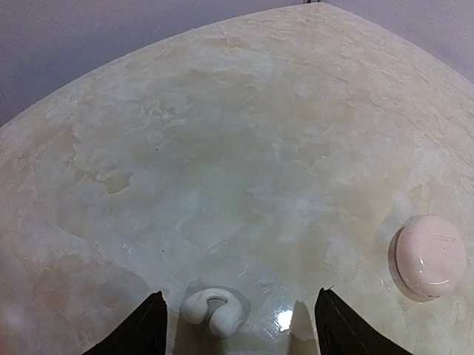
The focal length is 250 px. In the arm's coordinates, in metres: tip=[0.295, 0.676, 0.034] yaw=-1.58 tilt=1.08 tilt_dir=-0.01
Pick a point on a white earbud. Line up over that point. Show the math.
White earbud: pixel (215, 313)
Where the gripper would land: (241, 311)
Error right in the picture ≈ -0.012 m
Error up in the picture ≈ -0.001 m
Picture right, in the arm's axes = (cos(yaw), sin(yaw)) = (cos(-1.58), sin(-1.58)) = (-0.009, -1.000)
Picture up, in the arm's axes = (-sin(yaw), cos(yaw)) = (1.000, -0.009)
Move = error right · picture right + error up · picture up = -0.012 · (-0.009, -1.000) + (-0.001) · (1.000, -0.009) = (-0.001, 0.012) m
Target = tip + move = (0.295, 0.676) + (-0.001, 0.012) = (0.294, 0.688) m
Length of the move = √((-0.001)² + 0.012²) = 0.012 m
Lined up before the move (within 0.02 m)? 0.012 < 0.02, so yes
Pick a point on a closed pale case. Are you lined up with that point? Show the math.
Closed pale case: pixel (429, 255)
Where the gripper would land: (241, 311)
Error right in the picture ≈ 0.103 m
Error up in the picture ≈ 0.013 m
Picture right, in the arm's axes = (cos(yaw), sin(yaw)) = (cos(-1.58), sin(-1.58)) = (-0.009, -1.000)
Picture up, in the arm's axes = (-sin(yaw), cos(yaw)) = (1.000, -0.009)
Move = error right · picture right + error up · picture up = 0.103 · (-0.009, -1.000) + 0.013 · (1.000, -0.009) = (0.012, -0.103) m
Target = tip + move = (0.295, 0.676) + (0.012, -0.103) = (0.307, 0.573) m
Length of the move = √(0.012² + (-0.103)²) = 0.104 m
Lined up (within 0.02 m)? 0.104 ≥ 0.02, so no
